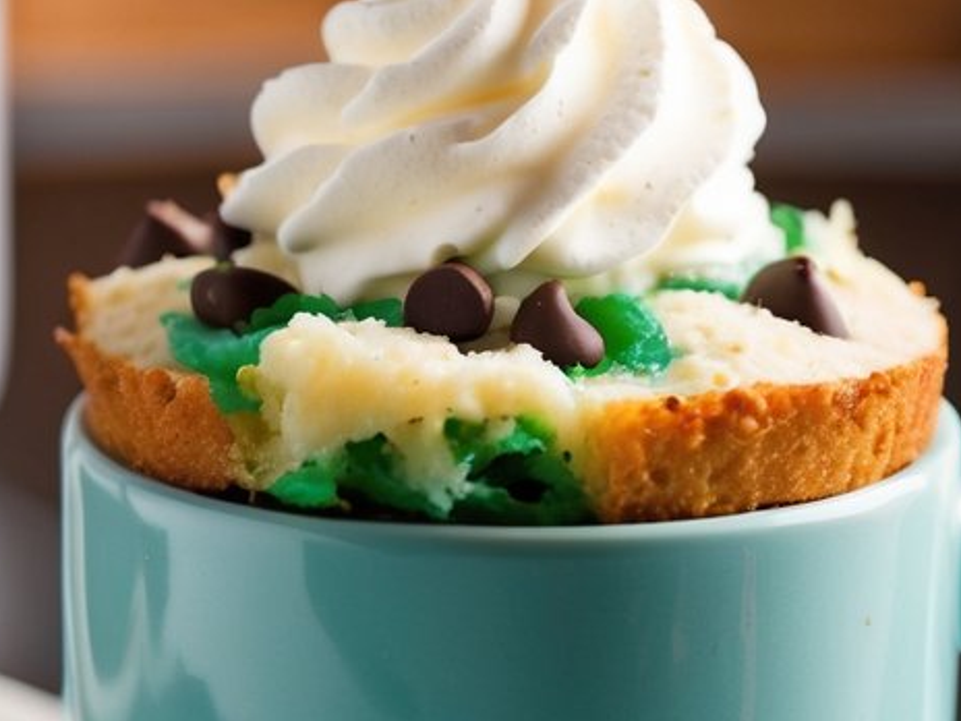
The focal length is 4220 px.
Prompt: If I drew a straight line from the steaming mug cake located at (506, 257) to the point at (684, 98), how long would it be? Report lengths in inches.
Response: ~1.2 inches

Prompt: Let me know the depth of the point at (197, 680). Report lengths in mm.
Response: ~429 millimeters

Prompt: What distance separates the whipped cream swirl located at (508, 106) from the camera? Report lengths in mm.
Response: ~448 millimeters

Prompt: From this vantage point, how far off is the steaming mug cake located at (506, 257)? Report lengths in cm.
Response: ~43.7 centimeters

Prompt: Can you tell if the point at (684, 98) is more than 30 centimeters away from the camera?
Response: Yes

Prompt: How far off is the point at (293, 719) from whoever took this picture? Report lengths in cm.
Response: ~42.3 centimeters

